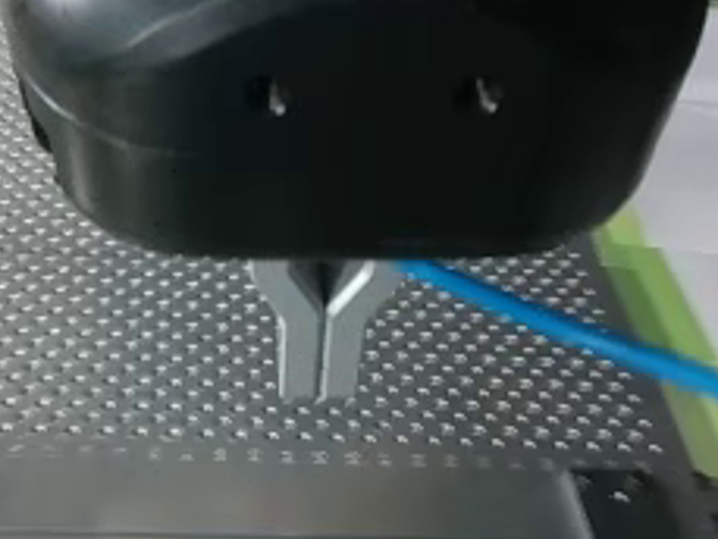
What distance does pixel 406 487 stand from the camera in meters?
0.561

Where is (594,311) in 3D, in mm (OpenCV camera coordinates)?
(166, 31, 704)

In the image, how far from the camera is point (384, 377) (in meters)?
0.623

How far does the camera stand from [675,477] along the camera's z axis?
60.2 cm

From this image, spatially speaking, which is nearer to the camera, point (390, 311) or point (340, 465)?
point (340, 465)

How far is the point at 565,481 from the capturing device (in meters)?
0.585

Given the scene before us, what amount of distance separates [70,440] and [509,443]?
26.8cm

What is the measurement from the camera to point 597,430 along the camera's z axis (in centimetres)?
62.1

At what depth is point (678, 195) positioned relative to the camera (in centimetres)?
83.7

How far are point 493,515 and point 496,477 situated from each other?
28 millimetres

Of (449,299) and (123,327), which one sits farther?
(449,299)

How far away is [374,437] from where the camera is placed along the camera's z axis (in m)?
0.585

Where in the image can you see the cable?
(672, 371)

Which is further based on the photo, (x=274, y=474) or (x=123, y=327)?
(x=123, y=327)

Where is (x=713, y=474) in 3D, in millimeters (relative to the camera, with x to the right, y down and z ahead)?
(215, 127, 608)

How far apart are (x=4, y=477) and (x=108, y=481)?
0.058 metres

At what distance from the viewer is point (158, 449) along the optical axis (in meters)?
0.549

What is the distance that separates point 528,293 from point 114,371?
1.000 ft
